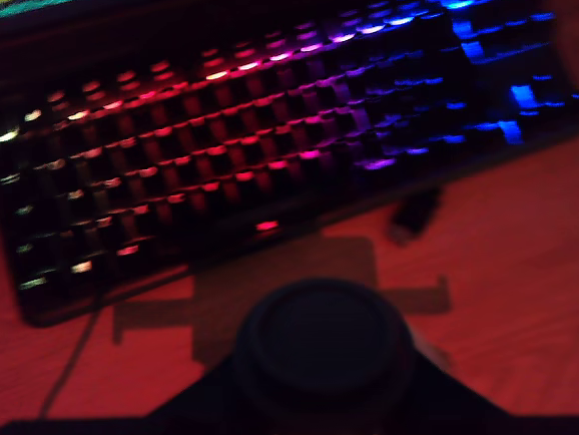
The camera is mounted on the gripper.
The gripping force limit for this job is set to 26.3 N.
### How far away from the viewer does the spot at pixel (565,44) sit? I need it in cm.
approx. 33.3 centimetres

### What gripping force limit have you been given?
26.3 N

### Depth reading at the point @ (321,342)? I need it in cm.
approx. 7.2 centimetres

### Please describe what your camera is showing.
A blurry, dim view shows a keyboard with rainbow backlighting on a red-lit table, with a dark round shape in the foreground.

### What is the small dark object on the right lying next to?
It is lying next to the lower edge of the keyboard.

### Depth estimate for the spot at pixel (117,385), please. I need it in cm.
approx. 23.9 centimetres

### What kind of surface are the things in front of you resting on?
A tabletop lit in reddish light

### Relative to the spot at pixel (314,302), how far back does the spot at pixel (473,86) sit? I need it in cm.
approx. 19.7 centimetres

